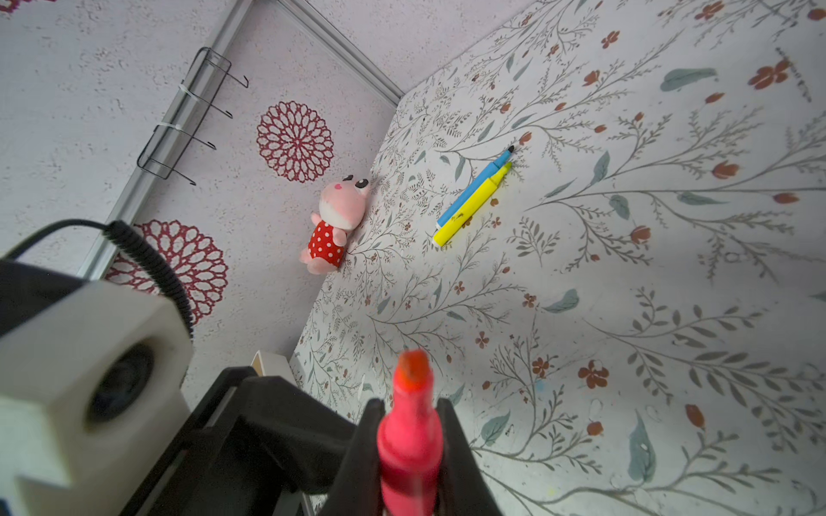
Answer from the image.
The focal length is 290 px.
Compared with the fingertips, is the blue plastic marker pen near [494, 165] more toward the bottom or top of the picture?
Top

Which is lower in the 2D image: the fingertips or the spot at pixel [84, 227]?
The fingertips

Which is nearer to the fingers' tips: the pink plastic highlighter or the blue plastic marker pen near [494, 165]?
The pink plastic highlighter

